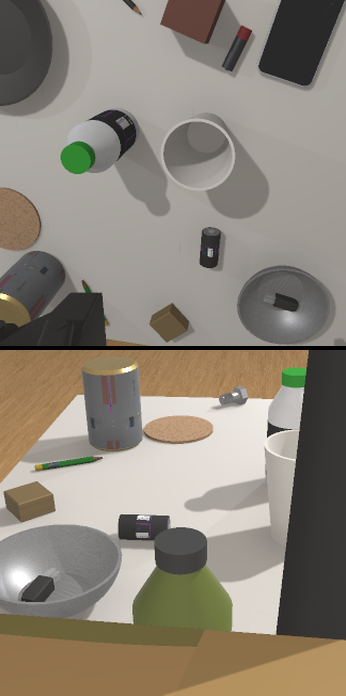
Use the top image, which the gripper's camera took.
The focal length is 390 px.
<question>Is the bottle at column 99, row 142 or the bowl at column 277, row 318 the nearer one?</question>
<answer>The bottle.</answer>
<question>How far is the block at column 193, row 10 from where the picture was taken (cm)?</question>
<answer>40.1 centimetres.</answer>
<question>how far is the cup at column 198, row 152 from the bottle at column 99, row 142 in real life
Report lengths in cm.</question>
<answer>13.9 centimetres.</answer>
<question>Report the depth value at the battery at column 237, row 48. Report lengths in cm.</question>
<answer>43.9 centimetres.</answer>
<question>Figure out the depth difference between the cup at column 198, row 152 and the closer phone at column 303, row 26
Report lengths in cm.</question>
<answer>6.7 centimetres.</answer>
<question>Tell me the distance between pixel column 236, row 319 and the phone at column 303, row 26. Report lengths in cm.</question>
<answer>41.7 centimetres.</answer>
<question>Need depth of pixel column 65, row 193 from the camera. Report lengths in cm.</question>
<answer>55.4 centimetres.</answer>
